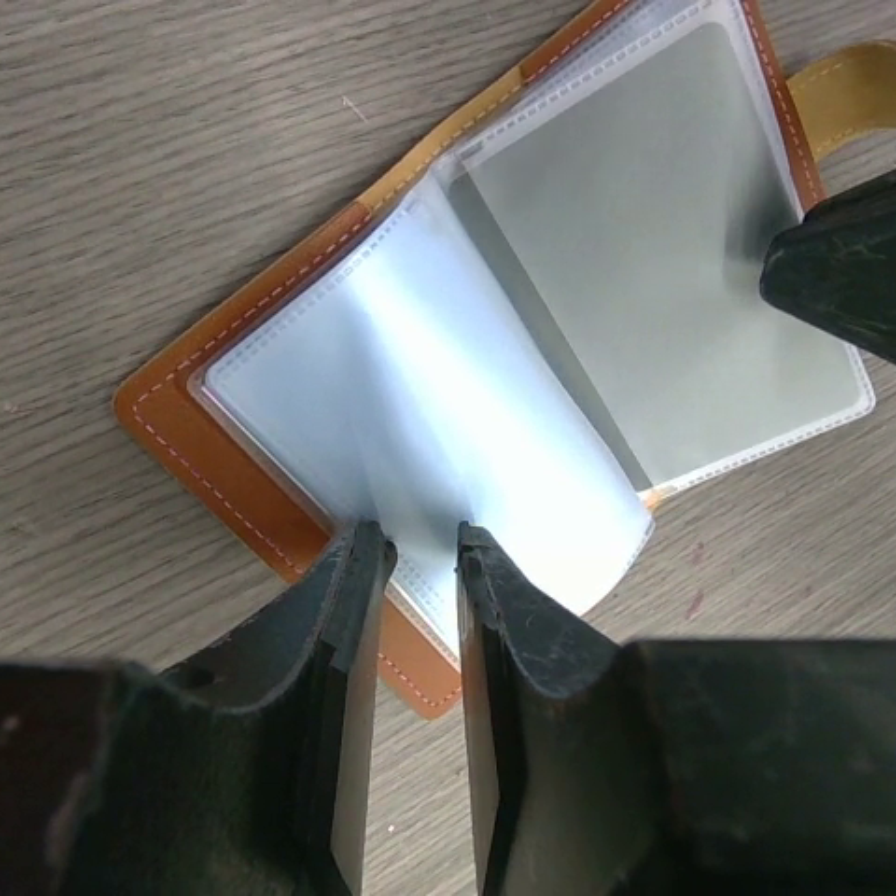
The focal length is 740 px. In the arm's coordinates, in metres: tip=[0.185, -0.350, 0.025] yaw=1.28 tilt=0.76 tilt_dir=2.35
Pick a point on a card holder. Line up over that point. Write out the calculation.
Card holder: at (346, 374)
Going straight down, the gripper lands at: (409, 536)
Gap right in the picture ≈ -0.013 m
Gap up in the picture ≈ 0.034 m
Picture right, in the arm's axes = (cos(yaw), sin(yaw)) = (cos(1.28), sin(1.28)) = (0.287, 0.958)
Picture up, in the arm's axes = (-sin(yaw), cos(yaw)) = (-0.958, 0.287)
Move = gap right * picture right + gap up * picture up = -0.013 * (0.287, 0.958) + 0.034 * (-0.958, 0.287) = (-0.036, -0.003) m
New position = tip + move = (0.185, -0.350) + (-0.036, -0.003) = (0.149, -0.353) m
Length of the move = sqrt((-0.036)^2 + (-0.003)^2) = 0.036 m
Lined up before moving (within 0.02 m)? 0.036 >= 0.02, so no
